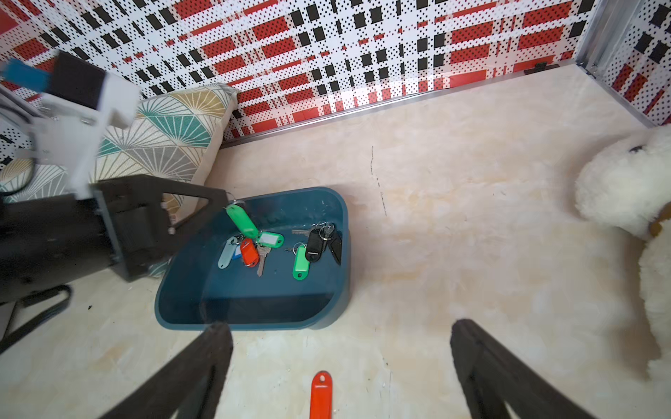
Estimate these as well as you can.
Depth reading at the point at 355,217? Give it in cm. 36.1
Judging from the image, how far is the point at 311,335 from the point at 364,87? Give it in cm. 48.1
What's the distance to the point at 278,177 from the camera position? Give it in cm. 46.7
camera distance: the point at 385,97 less than the point at 311,335? no
